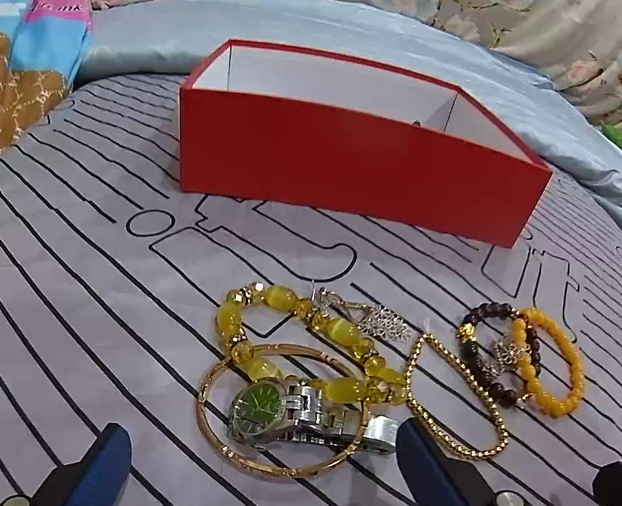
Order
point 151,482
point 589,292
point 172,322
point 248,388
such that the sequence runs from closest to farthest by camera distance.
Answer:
point 151,482 → point 248,388 → point 172,322 → point 589,292

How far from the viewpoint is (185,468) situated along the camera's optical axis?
4.31 inches

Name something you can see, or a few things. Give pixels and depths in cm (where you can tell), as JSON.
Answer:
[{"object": "orange bead bracelet", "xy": [559, 367]}, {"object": "dark bead bracelet", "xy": [477, 365]}, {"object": "blue pillow", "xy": [324, 23]}, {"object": "gold bangle", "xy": [215, 430]}, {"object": "green-faced silver watch", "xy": [278, 405], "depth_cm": 11.7}, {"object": "gold bead chain", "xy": [456, 399]}]

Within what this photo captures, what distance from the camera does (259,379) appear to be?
12.8 centimetres

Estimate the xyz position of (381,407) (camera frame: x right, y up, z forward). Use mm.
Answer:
(29, -59, 144)

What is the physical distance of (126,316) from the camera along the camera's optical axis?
14.9cm

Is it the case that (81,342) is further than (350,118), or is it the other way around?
(350,118)

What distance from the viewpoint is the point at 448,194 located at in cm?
22.7

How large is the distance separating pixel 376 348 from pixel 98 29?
592 millimetres

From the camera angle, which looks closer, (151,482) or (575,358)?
(151,482)

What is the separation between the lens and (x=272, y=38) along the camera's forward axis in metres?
0.48

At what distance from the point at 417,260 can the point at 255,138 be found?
111 millimetres

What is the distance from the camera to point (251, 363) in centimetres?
14.2

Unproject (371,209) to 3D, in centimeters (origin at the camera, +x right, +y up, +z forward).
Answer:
(3.7, 2.7, 23.5)

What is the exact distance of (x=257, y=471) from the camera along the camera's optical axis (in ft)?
0.37

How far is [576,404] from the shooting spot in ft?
0.52

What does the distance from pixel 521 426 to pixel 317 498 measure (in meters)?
0.10

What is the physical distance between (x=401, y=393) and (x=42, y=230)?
0.20 meters
